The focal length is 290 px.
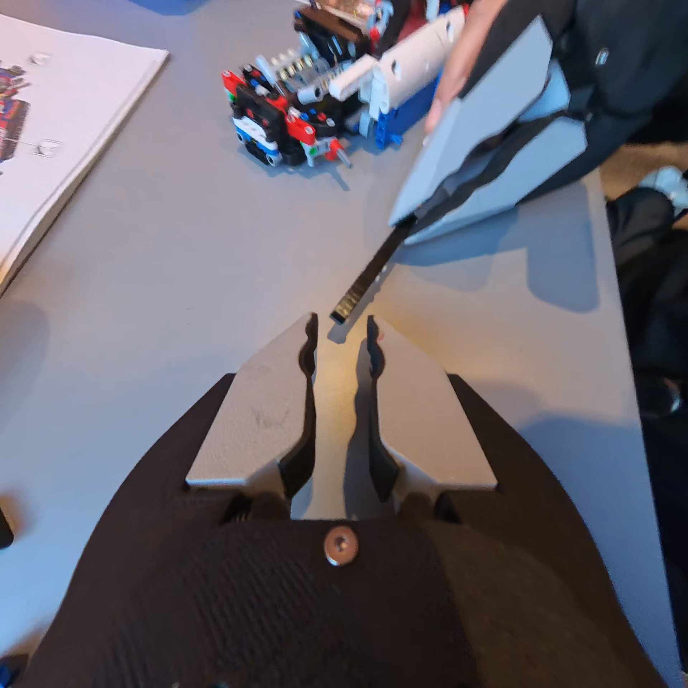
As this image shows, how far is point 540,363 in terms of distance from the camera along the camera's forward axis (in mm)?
171

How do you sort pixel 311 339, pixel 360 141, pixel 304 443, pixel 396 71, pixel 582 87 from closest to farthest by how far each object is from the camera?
pixel 304 443, pixel 311 339, pixel 582 87, pixel 396 71, pixel 360 141

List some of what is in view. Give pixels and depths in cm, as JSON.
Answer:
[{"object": "half-built brick car model", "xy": [316, 100], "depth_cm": 19.6}, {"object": "grey table", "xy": [186, 260], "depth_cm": 18.2}, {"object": "plain grey worktop", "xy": [156, 238], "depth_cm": 18.6}]

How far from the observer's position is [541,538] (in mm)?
54

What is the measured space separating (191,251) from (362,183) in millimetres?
128

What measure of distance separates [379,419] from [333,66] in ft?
0.828

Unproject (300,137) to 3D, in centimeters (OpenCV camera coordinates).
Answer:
(-2.9, -13.6, 19.1)

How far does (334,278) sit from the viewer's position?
0.602ft

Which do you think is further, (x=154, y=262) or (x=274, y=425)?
(x=154, y=262)

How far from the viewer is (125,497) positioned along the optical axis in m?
0.060

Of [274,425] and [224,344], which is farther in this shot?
[224,344]

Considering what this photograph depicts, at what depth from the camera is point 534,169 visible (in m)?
0.155

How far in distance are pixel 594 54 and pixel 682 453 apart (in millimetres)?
235

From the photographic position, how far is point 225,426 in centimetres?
7.6

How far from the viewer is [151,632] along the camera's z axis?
41 mm

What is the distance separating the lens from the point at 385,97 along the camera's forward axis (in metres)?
0.191

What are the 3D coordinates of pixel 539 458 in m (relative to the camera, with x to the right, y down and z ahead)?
(0.046, 0.027, 0.068)

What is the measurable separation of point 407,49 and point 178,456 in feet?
0.858
